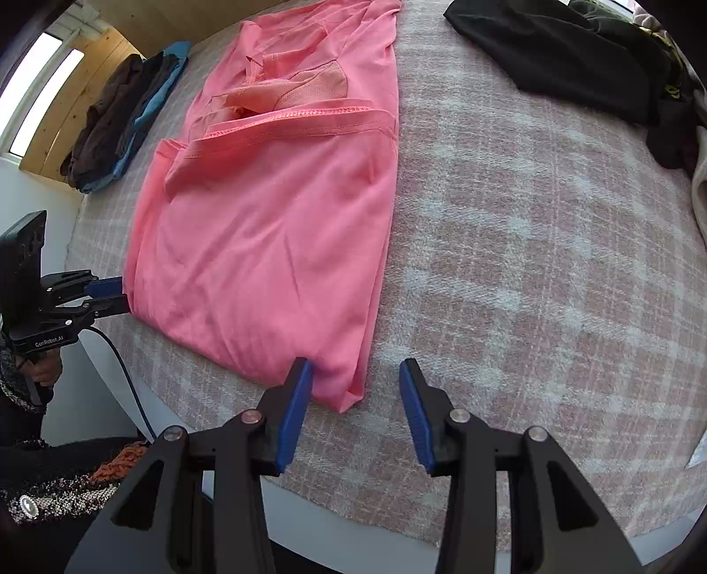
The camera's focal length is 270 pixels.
Question: Tell me: the checked tablecloth at <530, 264> or the pink shirt at <274, 220>, which is nearer the camera?
Answer: the checked tablecloth

Question: How far is the spot at <425, 221> from where the picture was taken?
Answer: 5.0 in

Question: please estimate depth for the spot at <223, 84>
Answer: 7.3 in

